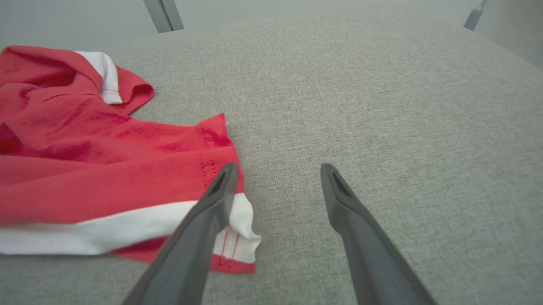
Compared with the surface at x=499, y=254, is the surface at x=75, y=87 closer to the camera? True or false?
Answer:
False.
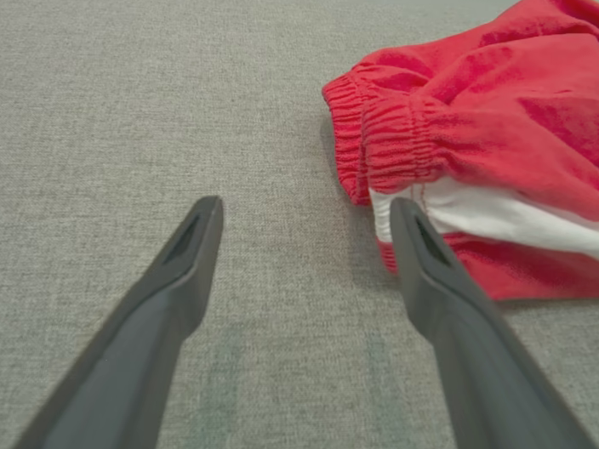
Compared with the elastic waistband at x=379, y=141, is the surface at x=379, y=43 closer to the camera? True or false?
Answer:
False.
